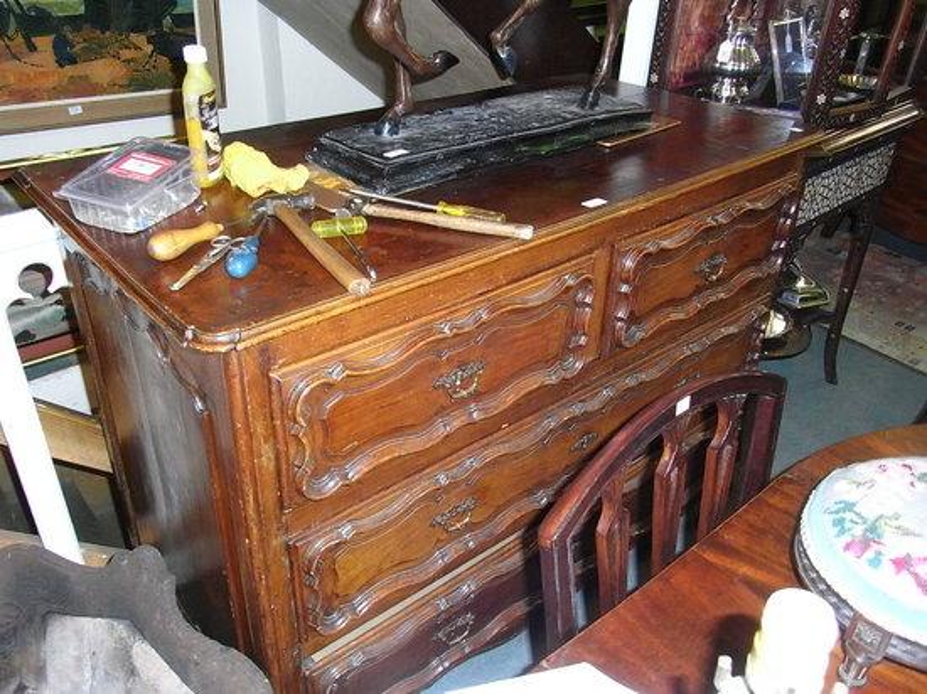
the yellow cloth rag at (260, 170) to the wooden handled tool at (413, 216) straight line: 0.2m
distance from camera to the screwdriver at (437, 208): 1.5m
the clear plastic container at (133, 186) distance from viewpoint: 1.5m
camera-to-yellow cloth rag at (260, 170) distance: 1.5m
the point at (509, 234) vs the point at (744, 201) farther: the point at (744, 201)
distance camera to the wooden handled tool at (413, 216): 1.5m
